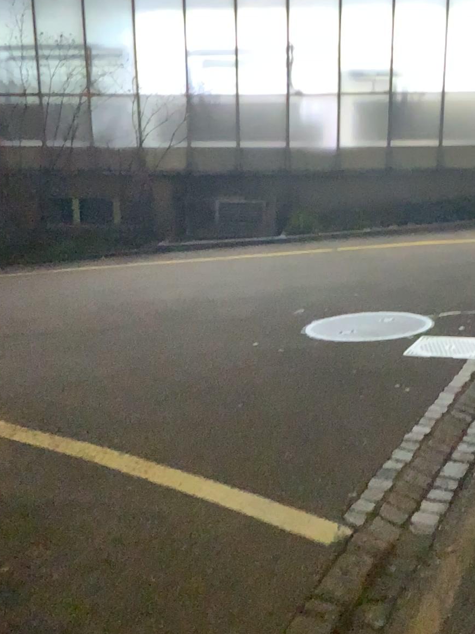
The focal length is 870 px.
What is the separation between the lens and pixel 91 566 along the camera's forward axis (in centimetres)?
296

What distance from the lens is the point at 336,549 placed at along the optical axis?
3057mm

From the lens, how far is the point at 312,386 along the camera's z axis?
4.91 metres

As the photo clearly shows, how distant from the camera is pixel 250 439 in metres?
4.18

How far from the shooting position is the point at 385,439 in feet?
13.4

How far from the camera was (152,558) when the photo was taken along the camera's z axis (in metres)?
3.01

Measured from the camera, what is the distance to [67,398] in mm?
4915
